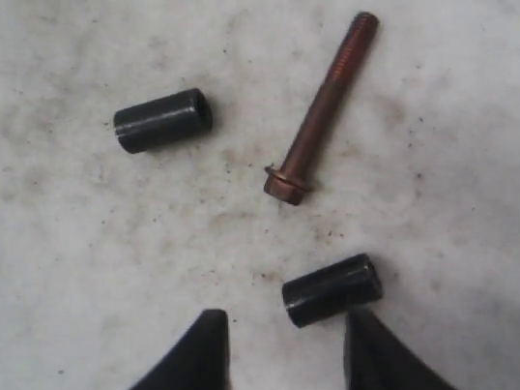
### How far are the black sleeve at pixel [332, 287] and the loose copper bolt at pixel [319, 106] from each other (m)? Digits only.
0.066

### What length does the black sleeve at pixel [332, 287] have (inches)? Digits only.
1.4

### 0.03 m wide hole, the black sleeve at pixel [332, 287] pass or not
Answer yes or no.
yes

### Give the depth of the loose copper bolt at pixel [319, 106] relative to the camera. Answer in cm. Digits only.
17.3

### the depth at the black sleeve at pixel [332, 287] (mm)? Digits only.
170

